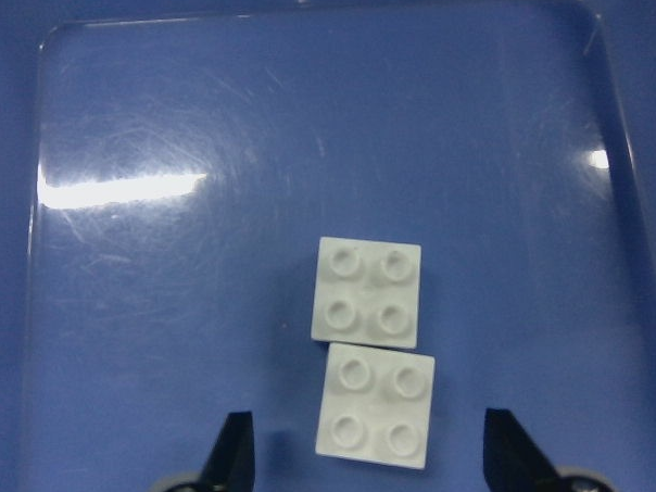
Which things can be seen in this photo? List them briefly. Two white toy blocks, a blue tray, two dark gripper fingers
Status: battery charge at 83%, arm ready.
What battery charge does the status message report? The battery charge is reported as 83%.
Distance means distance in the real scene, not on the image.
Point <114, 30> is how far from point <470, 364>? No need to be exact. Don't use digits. one hundred eighty-two millimetres
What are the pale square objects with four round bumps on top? They look like toy building blocks.
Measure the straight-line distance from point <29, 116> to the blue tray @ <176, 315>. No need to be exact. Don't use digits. ninety-three millimetres
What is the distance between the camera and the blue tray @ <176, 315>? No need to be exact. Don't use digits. one hundred seventy-three millimetres
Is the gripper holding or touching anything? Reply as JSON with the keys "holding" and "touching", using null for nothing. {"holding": null, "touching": null}
